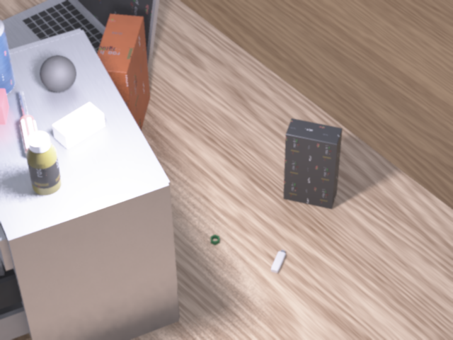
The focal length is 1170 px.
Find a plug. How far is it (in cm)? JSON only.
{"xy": [278, 261], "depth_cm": 202.5}
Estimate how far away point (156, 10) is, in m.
2.254
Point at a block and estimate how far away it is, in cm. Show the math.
Position in the image: (78, 125)
Opposite edges: (56, 139), (101, 111)
Apparent span = √((101 − 56)² + (139 − 111)²) = 53 px
Actual span ≈ 7.8 cm
Distance from the camera = focal length × actual span / apparent span = 1170 × 7.8 / 53 = 172.2 cm
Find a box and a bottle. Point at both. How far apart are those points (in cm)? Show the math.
Box: pixel (311, 163), depth ≈ 204.0 cm
Bottle: pixel (43, 164), depth ≈ 164.2 cm
Offset across the image ≈ 40.6 cm
Depth offset = 204.0 − 164.2 = 39.8 cm
Total distance = √(offset across the image² + depth offset²) = √(40.6² + 39.8²) = 56.9 cm
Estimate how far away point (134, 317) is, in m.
1.892
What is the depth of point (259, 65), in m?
2.374
